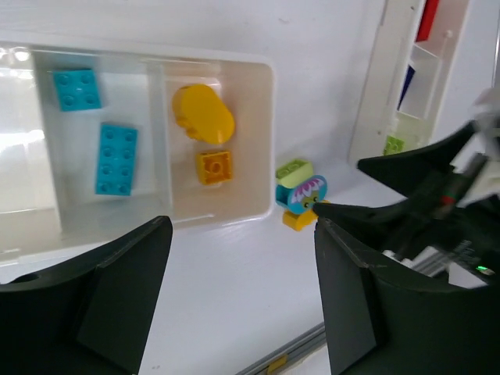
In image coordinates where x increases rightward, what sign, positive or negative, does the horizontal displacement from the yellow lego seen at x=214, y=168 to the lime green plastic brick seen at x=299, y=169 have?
positive
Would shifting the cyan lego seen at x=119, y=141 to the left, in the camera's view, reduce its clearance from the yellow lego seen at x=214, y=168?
no
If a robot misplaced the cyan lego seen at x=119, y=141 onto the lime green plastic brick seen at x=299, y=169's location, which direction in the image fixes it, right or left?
left
